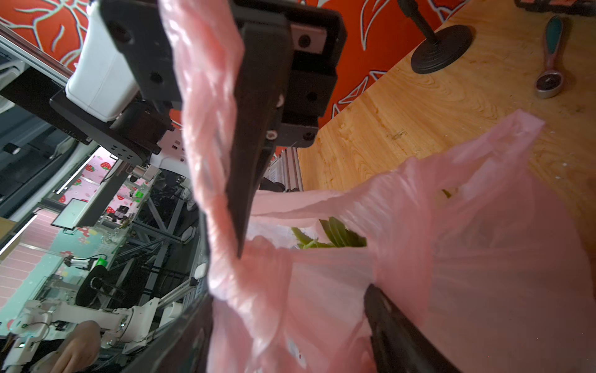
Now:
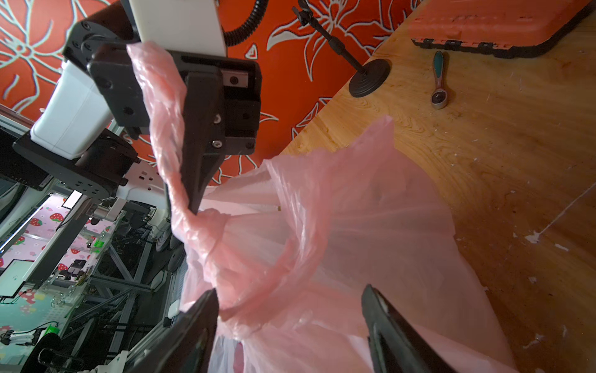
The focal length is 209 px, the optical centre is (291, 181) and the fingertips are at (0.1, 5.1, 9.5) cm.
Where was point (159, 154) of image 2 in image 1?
[195, 165]
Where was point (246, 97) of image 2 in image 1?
[315, 68]
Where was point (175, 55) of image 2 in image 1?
out of view
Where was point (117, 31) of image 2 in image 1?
out of view
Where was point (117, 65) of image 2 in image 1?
[138, 3]
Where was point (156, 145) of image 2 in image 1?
[192, 149]
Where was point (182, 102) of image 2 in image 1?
[236, 73]
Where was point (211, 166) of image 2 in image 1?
[262, 166]
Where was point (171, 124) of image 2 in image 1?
[216, 111]
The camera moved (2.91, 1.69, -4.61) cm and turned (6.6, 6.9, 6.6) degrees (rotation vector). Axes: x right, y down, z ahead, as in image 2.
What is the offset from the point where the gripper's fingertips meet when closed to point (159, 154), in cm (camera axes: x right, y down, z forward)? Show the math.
Match in image 1: (195, 165)
Lens distortion: small
Corrected for the turn = (195, 165) rotated by (-6.6, -6.9, -6.6) degrees = (163, 202)
Shift in y = 202 - 154 = 48 px
Pixels from centre = 202 - 181 = 21 px
Depth = (focal length * move down - pixels from centre * move ahead) / shift = (209 * 1.69 - 21 * (-4.61)) / 48 = (353.21 - (-96.81)) / 48 = 450.02 / 48 = 9.4 cm
Right of the camera = (x - centre x) * depth / focal length = (159 - 291) * 9.4 / 209 = -5.9 cm
Down from the camera = (y - centre y) * depth / focal length = (154 - 181) * 9.4 / 209 = -1.2 cm
Offset = (right, down, depth) - fingertips = (-5.9, -1.2, 9.4) - (0.1, 5.1, 9.5) = (-6.0, -6.3, -0.1) cm
Between the fingers? no
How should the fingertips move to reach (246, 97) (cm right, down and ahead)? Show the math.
Match in image 1: (315, 68)
Lens distortion: small
Corrected for the turn = (315, 68) rotated by (-6.6, -6.9, -6.6) degrees = (278, 97)
Shift in x = 278 - 246 = 32 px
Pixels from centre = 278 - 291 = -13 px
Depth = (focal length * move right - pixels from centre * move ahead) / shift = (209 * 2.91 - (-13) * (-4.61)) / 32 = (608.19 - 59.93) / 32 = 548.26 / 32 = 17.1 cm
Right of the camera: about -3.7 cm
Down from the camera: about -6.4 cm
Offset = (right, down, depth) - fingertips = (-3.7, -6.4, 17.1) - (0.1, 5.1, 9.5) = (-3.8, -11.5, 7.6) cm
Between the fingers? no
